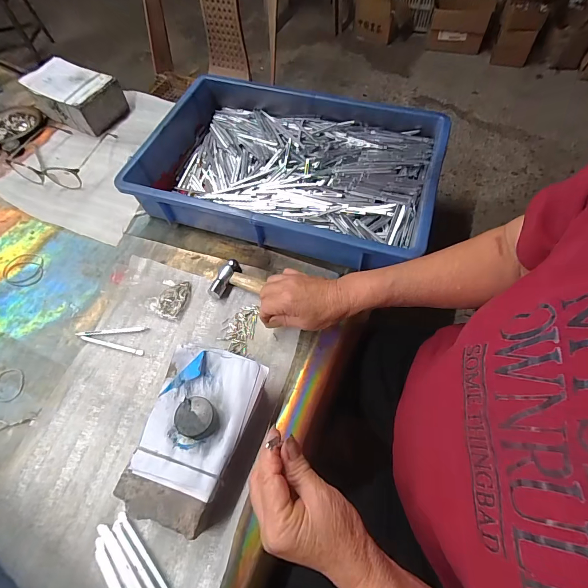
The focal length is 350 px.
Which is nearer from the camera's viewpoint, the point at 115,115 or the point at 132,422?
the point at 132,422

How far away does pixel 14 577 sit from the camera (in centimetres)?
32.1

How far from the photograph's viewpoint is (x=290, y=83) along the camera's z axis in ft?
5.384

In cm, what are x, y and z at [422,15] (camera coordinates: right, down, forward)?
(57.7, -124.6, 154.9)

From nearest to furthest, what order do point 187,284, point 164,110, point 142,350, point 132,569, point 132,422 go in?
point 132,569 < point 132,422 < point 142,350 < point 187,284 < point 164,110

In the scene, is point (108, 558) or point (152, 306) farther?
point (152, 306)

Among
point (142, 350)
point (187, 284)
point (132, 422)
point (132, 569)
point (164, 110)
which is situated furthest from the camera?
point (164, 110)

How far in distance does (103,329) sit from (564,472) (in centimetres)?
47.7

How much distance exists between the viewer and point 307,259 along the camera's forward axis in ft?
1.630

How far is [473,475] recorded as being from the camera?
0.237 m

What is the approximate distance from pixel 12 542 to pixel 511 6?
203.0 cm

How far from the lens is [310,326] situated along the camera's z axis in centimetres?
39.2

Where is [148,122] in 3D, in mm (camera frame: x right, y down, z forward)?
(-272, -321, 647)

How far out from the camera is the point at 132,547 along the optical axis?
33.1cm

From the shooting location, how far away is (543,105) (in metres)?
1.305

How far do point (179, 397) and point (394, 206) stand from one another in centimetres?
36.5

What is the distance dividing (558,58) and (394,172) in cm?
144.8

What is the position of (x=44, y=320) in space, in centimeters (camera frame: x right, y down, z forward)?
(-33.4, 3.6, 46.2)

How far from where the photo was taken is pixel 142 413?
39.6 centimetres

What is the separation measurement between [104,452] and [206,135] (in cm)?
51.3

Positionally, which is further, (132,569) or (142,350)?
(142,350)

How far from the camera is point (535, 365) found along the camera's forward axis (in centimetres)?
20.9

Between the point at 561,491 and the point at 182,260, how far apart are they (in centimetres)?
47.0
